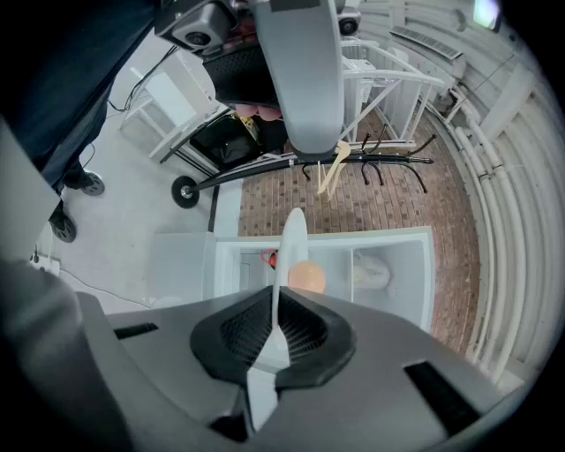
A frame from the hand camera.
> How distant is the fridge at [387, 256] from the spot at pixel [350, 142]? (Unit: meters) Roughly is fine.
0.92 m or so.
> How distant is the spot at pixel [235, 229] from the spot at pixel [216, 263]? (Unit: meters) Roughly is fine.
0.68 m or so.
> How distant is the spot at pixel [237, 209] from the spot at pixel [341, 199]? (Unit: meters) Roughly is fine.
0.93 m or so.
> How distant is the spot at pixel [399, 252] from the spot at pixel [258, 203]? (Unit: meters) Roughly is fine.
1.09 m or so.
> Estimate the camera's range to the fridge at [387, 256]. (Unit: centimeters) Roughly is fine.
Roughly 54 cm.
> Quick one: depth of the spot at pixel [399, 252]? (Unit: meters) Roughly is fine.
Its depth is about 0.44 m.
